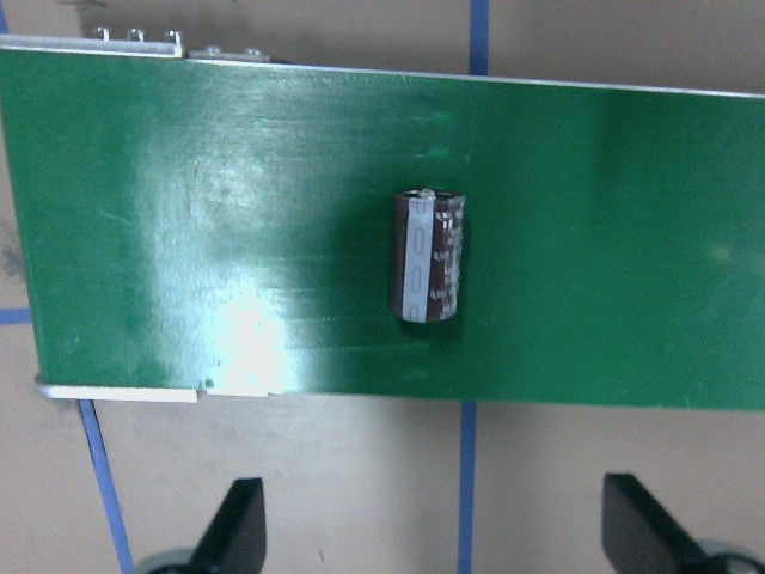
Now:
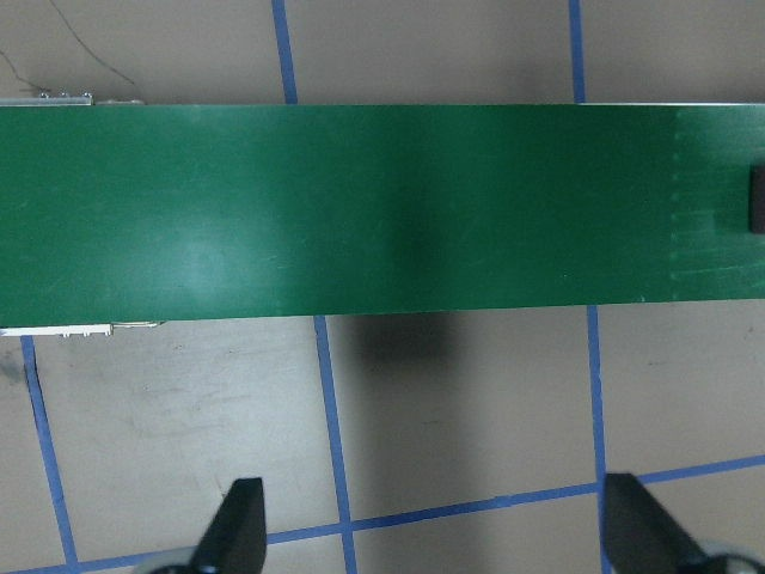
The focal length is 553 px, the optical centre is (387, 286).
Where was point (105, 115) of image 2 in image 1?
[202, 75]
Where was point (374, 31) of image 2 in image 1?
out of view
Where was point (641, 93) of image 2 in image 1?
out of view
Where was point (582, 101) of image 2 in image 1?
out of view
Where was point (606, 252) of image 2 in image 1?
out of view
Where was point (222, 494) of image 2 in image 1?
[319, 551]
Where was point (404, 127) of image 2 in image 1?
[690, 131]
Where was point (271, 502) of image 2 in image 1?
[377, 564]
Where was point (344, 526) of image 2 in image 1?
out of view
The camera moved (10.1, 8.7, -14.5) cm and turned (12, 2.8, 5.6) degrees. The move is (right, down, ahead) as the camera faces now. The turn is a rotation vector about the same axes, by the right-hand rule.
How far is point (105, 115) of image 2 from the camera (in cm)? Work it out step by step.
In image 1: (202, 75)
Lens distortion: small
Corrected for the turn = (202, 75) rotated by (-12, -2.8, -5.6) degrees = (168, 216)
Shift in y = 216 - 115 = 101 px
Pixels from centre = 216 - 286 = -70 px
Depth = (focal length * move down - pixels from centre * move ahead) / shift = (553 * 8.7 - (-70) * (-14.5)) / 101 = (4811.1 - 1015) / 101 = 3796.1 / 101 = 37.6 cm
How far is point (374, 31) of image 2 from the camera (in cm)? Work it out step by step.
In image 1: out of view, so can't triangulate
Depth by eye ~ 45.1 cm
